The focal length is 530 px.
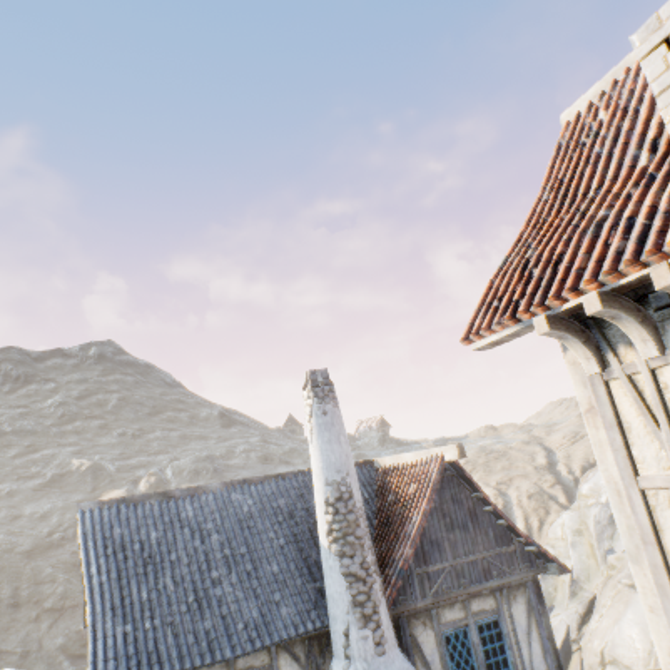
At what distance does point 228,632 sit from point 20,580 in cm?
3777

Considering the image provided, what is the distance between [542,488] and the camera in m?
51.7

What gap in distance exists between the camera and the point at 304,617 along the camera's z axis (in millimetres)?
10868

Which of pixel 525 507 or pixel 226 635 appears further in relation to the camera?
pixel 525 507

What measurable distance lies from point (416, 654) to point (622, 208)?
32.9 ft

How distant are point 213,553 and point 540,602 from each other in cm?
754

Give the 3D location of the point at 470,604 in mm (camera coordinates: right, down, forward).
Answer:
(2825, 5808, 12185)

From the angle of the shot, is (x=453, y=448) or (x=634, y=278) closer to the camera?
(x=634, y=278)

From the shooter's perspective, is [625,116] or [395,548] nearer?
[625,116]

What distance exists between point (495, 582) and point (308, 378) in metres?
6.04

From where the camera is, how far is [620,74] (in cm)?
676

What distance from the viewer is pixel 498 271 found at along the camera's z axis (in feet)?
20.2

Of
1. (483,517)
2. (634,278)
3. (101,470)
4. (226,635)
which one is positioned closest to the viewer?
(634,278)

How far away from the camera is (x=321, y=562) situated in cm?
1212

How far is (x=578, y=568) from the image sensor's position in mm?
37615

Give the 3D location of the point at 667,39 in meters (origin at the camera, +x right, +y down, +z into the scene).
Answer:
(2.77, -2.51, 4.82)

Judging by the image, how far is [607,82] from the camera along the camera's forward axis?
693 centimetres

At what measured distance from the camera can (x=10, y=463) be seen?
6468 centimetres

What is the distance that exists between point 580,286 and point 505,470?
2276 inches

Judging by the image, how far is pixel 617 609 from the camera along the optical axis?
3287 cm

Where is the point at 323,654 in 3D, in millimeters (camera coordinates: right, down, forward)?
(-316, 6438, 11046)

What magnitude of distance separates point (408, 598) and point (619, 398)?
824cm

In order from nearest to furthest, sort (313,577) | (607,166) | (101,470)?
(607,166)
(313,577)
(101,470)
